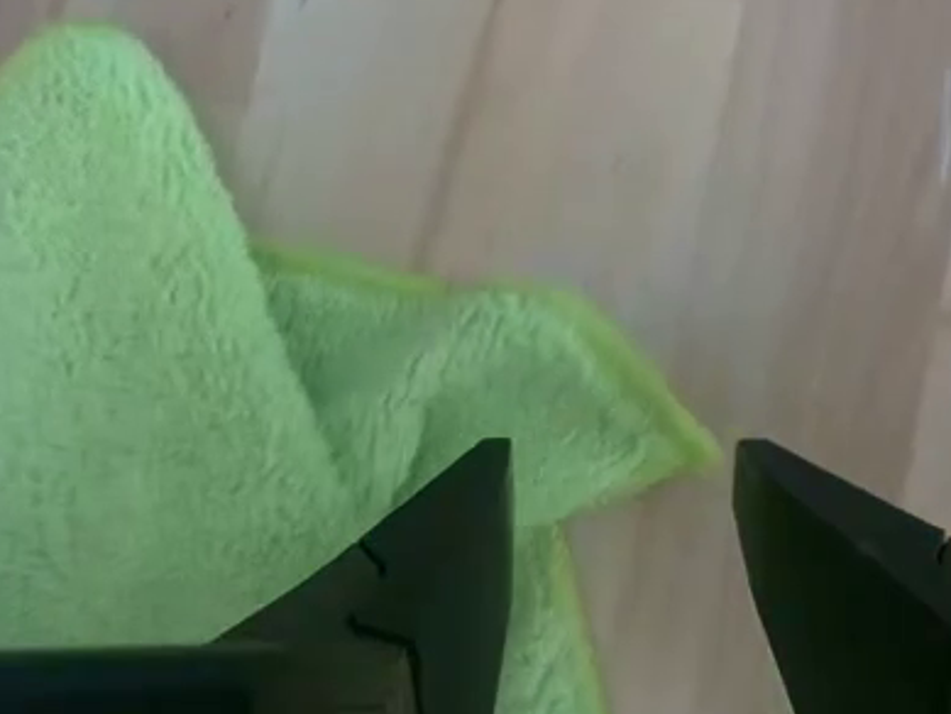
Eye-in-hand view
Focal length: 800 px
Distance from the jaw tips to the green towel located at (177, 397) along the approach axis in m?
0.029
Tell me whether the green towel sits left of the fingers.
Yes.
